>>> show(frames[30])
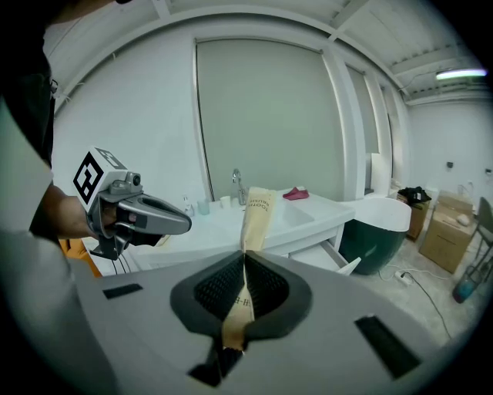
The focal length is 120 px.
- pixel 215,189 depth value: 1.001 metres
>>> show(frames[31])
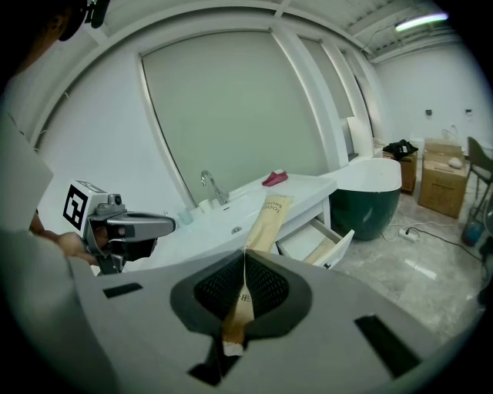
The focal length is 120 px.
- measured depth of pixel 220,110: 0.863 metres
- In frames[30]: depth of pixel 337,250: 0.546 metres
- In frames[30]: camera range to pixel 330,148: 1.102 metres
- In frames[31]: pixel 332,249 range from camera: 0.356 metres
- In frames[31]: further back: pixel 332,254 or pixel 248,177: pixel 248,177
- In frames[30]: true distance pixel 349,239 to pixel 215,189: 1.212 metres
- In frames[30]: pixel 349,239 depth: 0.736 metres
